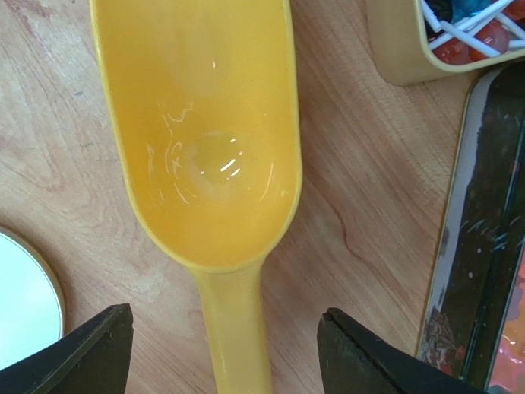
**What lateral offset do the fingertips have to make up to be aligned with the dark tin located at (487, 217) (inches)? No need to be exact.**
4 in to the right

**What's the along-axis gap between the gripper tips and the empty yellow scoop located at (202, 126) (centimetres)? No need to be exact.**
About 6 cm

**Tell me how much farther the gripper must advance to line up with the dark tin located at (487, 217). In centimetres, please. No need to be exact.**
About 4 cm

